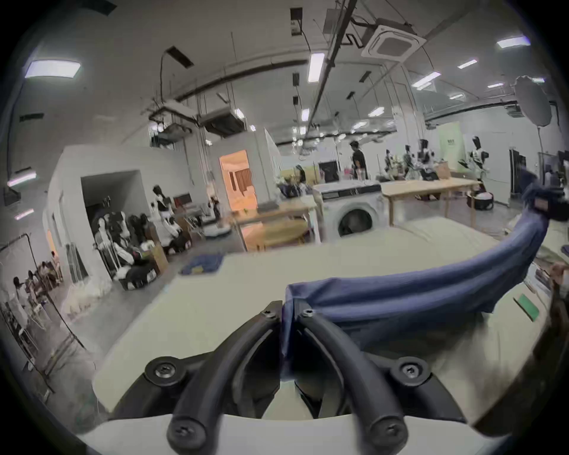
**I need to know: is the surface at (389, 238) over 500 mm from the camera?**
yes

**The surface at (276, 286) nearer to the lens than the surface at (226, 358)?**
no

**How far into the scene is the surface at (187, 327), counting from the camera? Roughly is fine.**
477 mm

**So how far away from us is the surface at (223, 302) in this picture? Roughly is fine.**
611 mm

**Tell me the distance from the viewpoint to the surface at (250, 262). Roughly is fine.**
917 mm

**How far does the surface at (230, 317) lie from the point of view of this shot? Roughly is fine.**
525 mm

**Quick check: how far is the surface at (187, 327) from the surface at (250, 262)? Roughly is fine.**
498 mm

